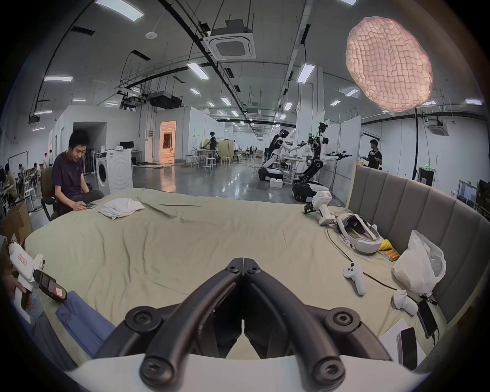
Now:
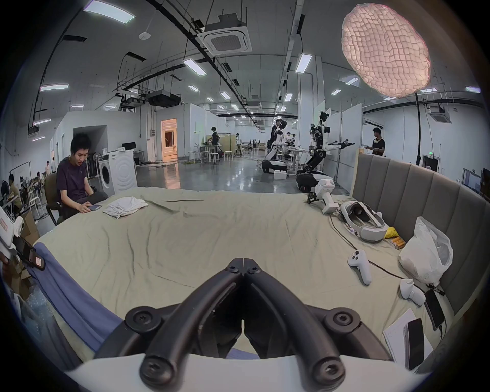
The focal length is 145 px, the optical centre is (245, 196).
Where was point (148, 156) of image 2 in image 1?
[145, 157]
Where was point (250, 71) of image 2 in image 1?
[252, 78]
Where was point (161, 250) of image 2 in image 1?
[157, 256]
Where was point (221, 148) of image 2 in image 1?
[219, 153]
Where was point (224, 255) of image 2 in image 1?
[222, 263]
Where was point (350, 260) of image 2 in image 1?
[345, 272]
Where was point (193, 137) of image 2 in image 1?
[192, 141]
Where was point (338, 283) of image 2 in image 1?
[333, 294]
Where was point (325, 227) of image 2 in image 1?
[321, 239]
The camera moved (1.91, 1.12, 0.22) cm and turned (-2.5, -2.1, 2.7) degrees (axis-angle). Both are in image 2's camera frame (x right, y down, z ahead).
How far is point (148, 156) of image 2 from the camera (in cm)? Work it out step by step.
In image 1: (145, 157)
Lens distortion: too large to triangulate
Estimated depth ≈ 609.8 cm
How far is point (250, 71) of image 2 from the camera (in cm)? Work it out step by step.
In image 1: (252, 78)
Lens distortion: too large to triangulate
Estimated depth ≈ 504.9 cm
